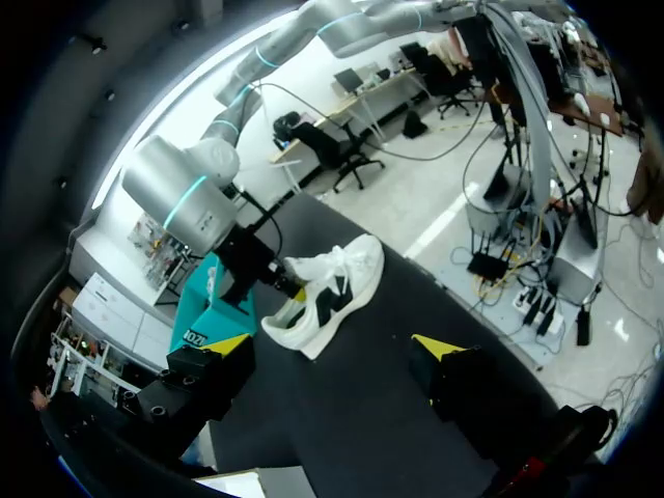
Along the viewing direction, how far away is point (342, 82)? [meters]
2.359 m
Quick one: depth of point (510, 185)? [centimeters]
79.3 cm
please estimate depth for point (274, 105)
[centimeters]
257.9 cm
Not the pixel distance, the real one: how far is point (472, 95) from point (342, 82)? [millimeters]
2075 mm
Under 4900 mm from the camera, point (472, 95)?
yes
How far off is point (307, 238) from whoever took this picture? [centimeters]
71.7 cm
